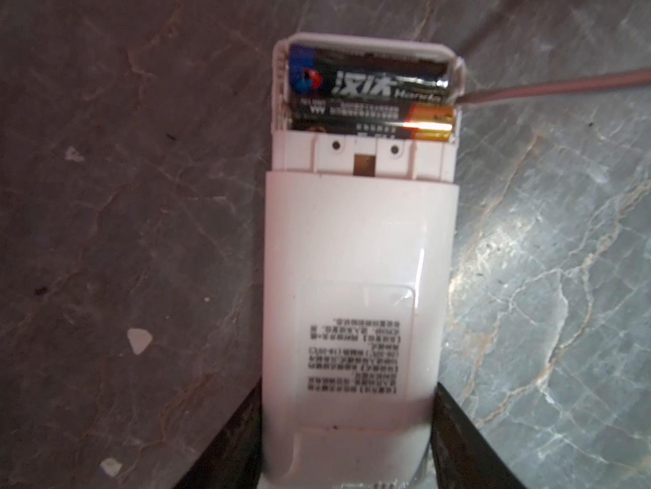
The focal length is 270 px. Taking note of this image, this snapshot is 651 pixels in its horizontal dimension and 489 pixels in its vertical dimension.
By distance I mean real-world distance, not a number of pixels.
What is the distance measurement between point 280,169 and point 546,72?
0.087 m

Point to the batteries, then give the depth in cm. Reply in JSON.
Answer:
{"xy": [365, 101], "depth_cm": 7.3}

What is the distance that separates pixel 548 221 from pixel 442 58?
60mm

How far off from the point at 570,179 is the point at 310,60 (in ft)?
0.289

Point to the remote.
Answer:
[356,275]

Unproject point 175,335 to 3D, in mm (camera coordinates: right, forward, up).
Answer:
(-52, 100, -30)

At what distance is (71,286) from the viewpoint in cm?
10.0

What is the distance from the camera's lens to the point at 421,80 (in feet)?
0.236

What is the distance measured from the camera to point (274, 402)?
0.270 ft

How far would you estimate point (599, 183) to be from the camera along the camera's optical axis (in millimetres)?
83

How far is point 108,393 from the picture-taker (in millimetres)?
105

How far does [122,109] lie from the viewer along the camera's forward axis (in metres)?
0.091

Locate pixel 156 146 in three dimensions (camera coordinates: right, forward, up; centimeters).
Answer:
(-5.3, 9.2, 2.9)

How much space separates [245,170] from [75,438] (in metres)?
0.111

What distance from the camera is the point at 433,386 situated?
0.081 meters

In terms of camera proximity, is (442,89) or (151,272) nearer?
(442,89)

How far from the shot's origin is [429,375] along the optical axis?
79 mm
